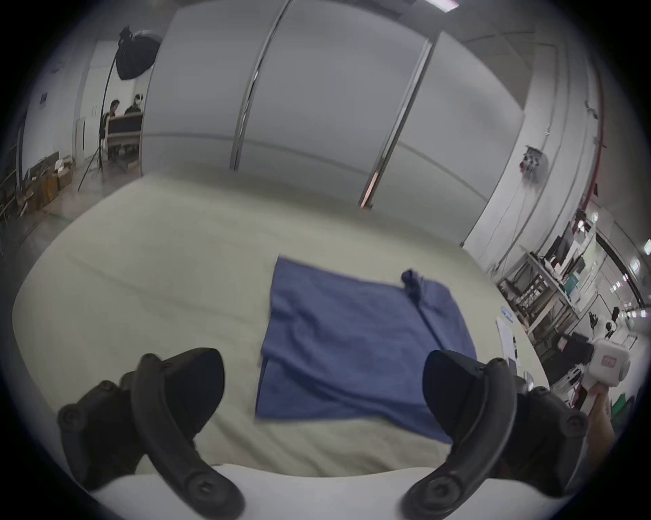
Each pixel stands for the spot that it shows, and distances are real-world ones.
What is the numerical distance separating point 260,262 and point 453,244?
51.08 inches

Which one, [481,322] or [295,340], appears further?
[481,322]

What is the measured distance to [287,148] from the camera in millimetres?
1147

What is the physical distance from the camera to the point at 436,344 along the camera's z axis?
41.0 cm

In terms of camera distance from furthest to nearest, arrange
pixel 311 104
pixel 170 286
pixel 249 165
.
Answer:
pixel 249 165 → pixel 311 104 → pixel 170 286

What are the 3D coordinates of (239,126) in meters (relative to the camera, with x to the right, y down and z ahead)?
(-0.582, -0.911, 1.006)

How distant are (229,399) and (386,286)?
462 mm

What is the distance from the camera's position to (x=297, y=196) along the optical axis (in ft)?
2.763

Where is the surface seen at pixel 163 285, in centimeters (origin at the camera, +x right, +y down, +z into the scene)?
(-32.0, 5.0, 29.2)

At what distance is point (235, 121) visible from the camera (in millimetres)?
978

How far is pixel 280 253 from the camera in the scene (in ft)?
1.595

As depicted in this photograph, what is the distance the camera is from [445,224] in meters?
1.543

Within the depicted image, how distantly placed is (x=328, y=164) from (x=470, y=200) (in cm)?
133.0

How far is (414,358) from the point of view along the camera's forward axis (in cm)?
36.3

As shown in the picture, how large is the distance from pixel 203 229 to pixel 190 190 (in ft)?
0.954

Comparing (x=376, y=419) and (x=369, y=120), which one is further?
(x=369, y=120)

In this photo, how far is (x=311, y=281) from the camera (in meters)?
0.447

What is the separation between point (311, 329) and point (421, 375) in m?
0.261

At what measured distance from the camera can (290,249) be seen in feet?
1.691

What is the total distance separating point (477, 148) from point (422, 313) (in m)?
1.594

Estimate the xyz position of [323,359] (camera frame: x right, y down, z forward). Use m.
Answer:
(-0.004, 0.174, 0.311)

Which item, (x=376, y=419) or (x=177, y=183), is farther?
(x=177, y=183)

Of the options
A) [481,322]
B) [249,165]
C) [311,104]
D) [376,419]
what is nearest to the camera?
[376,419]
